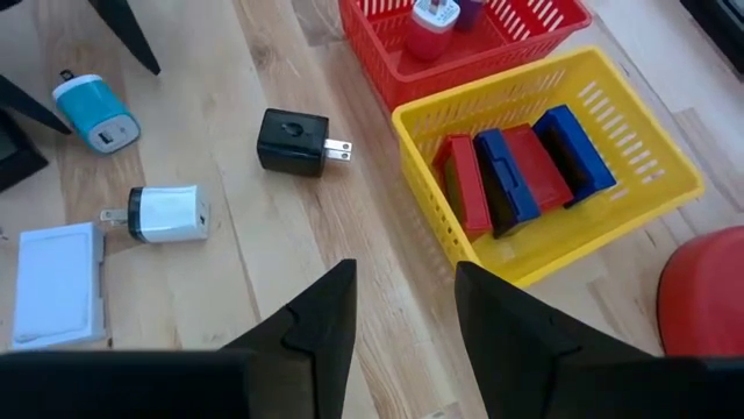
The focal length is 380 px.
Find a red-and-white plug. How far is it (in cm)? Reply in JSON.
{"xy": [429, 27], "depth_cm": 26.4}
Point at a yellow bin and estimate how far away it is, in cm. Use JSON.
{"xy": [651, 139], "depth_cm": 22.8}
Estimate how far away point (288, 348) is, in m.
0.059
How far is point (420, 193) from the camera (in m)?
0.233
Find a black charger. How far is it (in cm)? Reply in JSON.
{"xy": [291, 142], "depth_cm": 21.8}
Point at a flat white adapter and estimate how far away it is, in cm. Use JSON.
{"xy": [57, 285], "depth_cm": 19.0}
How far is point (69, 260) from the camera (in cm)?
19.6
